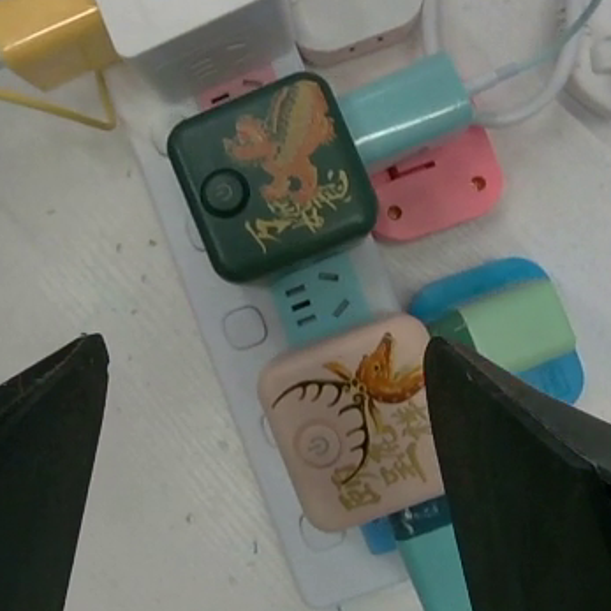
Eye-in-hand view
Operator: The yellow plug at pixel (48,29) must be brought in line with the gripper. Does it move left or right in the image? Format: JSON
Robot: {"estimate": "right"}
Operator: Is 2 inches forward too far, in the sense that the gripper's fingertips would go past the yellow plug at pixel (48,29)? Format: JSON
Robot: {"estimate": false}
